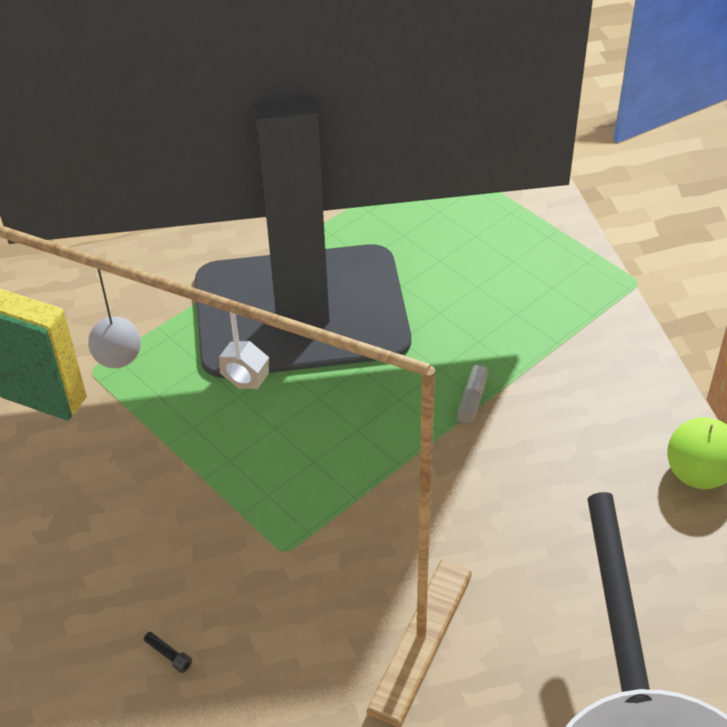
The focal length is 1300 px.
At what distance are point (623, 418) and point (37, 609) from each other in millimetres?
585

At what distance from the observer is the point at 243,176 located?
1.24 meters

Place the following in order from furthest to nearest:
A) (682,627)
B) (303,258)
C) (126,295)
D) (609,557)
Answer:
(126,295), (303,258), (682,627), (609,557)

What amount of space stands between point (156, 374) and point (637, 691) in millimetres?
597

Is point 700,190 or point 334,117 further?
point 700,190

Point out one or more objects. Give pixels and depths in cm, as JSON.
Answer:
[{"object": "sponge", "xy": [38, 357], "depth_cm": 100.5}, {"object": "battery", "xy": [472, 394], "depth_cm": 128.1}]

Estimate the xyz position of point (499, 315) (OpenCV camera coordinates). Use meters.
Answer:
(0.144, -0.051, 1.378)

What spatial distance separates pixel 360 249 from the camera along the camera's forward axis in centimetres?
143.7

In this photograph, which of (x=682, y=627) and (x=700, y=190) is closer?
(x=682, y=627)

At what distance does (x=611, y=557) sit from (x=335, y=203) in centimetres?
45.6

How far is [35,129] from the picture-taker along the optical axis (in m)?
1.17

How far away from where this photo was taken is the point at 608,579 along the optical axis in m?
1.03

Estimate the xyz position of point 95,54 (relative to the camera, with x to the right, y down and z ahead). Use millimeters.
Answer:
(-231, -266, 1118)

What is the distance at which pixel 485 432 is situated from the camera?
127.2cm

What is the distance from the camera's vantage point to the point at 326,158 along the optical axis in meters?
1.24

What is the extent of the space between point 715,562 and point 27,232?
0.72 m

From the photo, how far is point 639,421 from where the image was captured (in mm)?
1278

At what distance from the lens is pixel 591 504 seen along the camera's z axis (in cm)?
106.6
